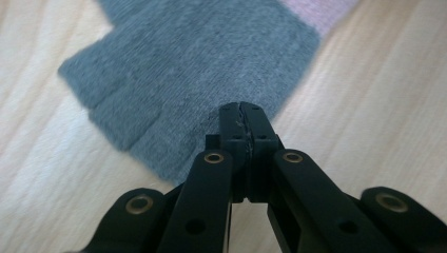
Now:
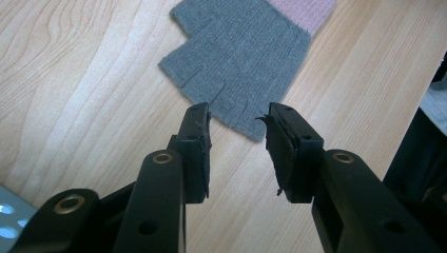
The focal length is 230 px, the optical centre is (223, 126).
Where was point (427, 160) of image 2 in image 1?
out of view
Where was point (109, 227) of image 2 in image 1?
on the gripper
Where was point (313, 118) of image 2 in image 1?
[340, 148]
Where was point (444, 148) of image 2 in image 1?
out of view
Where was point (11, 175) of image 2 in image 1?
out of view
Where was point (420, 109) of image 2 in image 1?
out of view
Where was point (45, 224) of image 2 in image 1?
on the gripper
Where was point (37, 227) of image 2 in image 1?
on the gripper
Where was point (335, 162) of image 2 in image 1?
on the gripper
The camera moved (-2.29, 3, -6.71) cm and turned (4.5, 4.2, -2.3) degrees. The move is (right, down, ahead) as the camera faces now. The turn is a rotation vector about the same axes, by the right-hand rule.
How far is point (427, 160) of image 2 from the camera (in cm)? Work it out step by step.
In image 1: out of view, so can't triangulate
Depth by eye ~ 20.5 cm
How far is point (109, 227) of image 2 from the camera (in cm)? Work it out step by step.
In image 1: it moves with the camera, so can't triangulate
Depth by eye ~ 6.4 cm
